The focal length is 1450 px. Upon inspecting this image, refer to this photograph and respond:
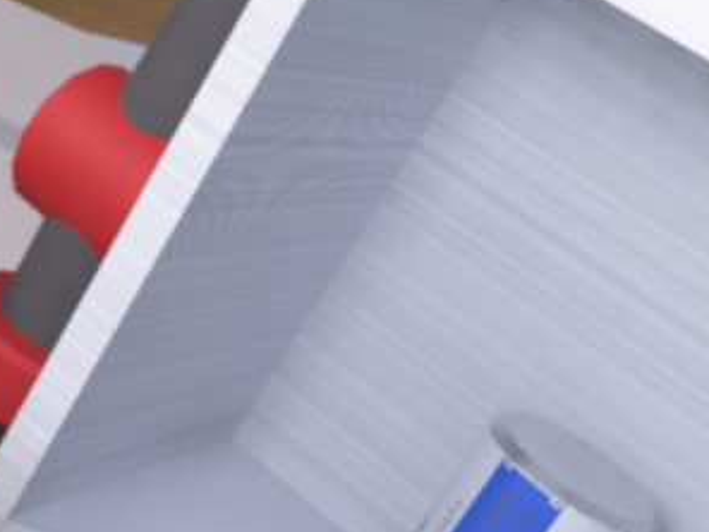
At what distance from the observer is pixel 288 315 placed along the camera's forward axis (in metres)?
0.665

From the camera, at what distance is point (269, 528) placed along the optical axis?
651mm

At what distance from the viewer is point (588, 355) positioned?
645mm

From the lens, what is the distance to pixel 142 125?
0.612m
